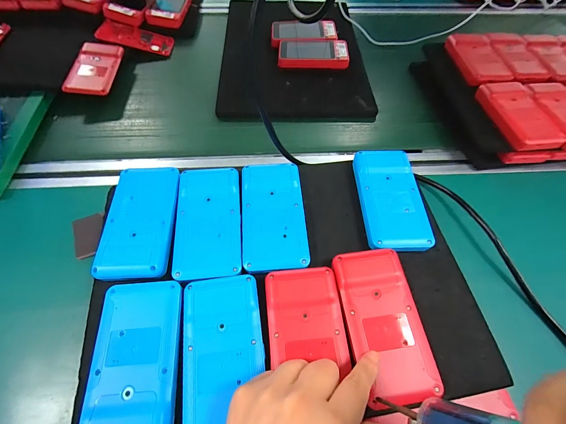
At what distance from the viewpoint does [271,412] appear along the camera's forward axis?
0.162m

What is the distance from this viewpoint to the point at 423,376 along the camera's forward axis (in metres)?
0.217

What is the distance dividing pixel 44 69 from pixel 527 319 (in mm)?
751

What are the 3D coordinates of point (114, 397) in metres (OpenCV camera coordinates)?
(-0.122, 0.135, 0.204)

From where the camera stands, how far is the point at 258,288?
0.254m

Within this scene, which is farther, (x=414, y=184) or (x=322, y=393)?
(x=414, y=184)

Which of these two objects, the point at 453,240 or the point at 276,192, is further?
the point at 453,240

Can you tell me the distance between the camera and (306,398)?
0.537 ft

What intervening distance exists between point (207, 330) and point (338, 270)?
0.400 ft

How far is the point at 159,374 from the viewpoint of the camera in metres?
0.214

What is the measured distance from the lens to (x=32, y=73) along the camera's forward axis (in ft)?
1.475

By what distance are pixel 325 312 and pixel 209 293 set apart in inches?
3.93

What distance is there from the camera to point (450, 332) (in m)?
0.249

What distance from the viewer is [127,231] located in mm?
269

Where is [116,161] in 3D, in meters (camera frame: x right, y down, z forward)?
(-0.230, -0.070, 0.390)

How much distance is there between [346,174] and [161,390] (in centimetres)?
27.0

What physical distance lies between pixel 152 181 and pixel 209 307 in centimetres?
15.0

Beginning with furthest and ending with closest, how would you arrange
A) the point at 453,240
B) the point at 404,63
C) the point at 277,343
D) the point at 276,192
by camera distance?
1. the point at 404,63
2. the point at 453,240
3. the point at 276,192
4. the point at 277,343

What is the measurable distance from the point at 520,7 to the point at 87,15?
933 millimetres

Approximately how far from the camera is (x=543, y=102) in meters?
0.395

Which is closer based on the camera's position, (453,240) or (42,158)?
(453,240)

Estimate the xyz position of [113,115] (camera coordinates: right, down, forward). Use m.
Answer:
(-0.265, -0.151, 0.441)

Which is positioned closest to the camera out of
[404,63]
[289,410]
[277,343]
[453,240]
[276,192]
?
[289,410]
